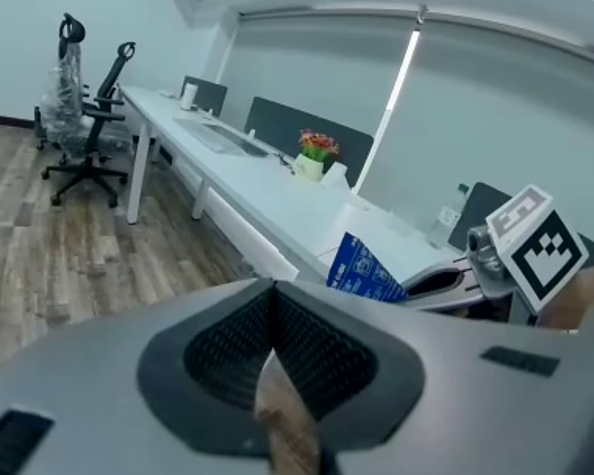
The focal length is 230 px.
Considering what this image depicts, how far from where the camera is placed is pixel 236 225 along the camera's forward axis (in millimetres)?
1765

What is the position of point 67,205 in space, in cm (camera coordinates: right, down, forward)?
(-145.3, -10.2, 112.5)

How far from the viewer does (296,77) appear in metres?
1.383

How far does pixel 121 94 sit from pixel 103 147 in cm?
83.3

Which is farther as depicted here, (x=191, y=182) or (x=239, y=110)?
(x=191, y=182)

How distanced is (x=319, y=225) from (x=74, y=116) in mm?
1525

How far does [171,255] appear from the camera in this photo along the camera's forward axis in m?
1.304

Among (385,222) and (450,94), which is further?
(450,94)

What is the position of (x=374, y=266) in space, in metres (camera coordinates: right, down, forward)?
(0.081, 0.032, 0.253)

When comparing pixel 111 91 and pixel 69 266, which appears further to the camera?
pixel 111 91

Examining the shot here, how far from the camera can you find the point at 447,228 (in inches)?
27.71

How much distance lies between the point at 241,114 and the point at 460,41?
165.7 cm

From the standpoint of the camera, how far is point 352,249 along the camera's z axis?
0.844 feet

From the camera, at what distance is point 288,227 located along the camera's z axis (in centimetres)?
49.5

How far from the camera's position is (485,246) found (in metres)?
0.211

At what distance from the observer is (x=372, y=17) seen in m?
0.978

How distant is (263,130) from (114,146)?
96.3 cm

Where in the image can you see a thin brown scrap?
(288, 441)
